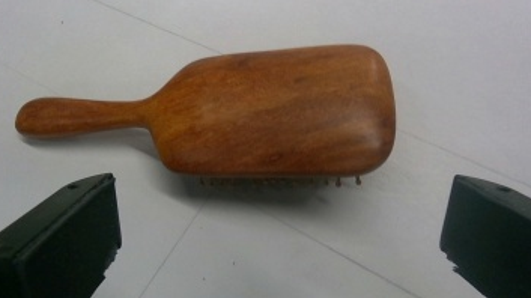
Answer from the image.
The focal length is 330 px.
Given the handle and the brown wooden hairbrush, the farther one from the lens is the handle.
